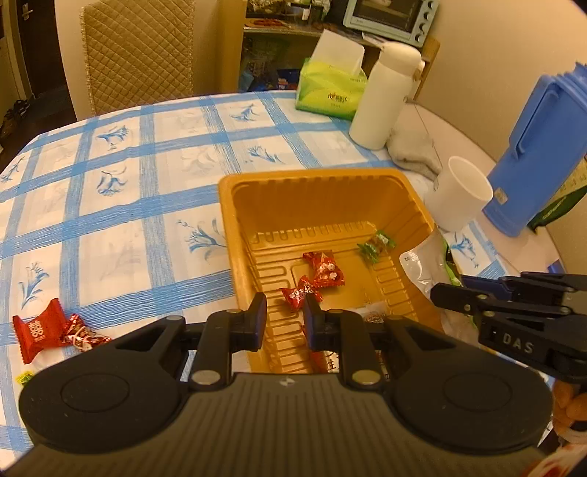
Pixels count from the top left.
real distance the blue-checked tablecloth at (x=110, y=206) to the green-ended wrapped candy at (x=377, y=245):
12.8 in
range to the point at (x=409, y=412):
1.7 in
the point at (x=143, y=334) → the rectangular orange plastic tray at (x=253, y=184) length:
7.7 in
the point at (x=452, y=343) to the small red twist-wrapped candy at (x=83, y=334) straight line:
10.6 in
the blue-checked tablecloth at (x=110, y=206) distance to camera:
11.3 in
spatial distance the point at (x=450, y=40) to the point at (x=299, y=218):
47.8 in
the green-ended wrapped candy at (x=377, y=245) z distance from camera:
12.0 in
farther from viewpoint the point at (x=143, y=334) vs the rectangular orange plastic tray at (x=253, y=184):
The rectangular orange plastic tray at (x=253, y=184)
